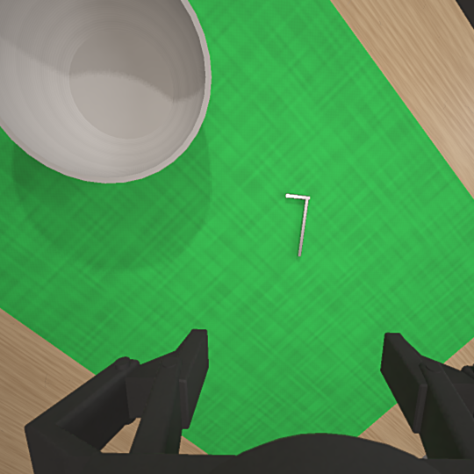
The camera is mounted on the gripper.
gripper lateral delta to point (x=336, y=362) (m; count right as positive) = 0.045
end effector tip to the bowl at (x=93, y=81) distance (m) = 0.195
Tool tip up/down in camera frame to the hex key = up
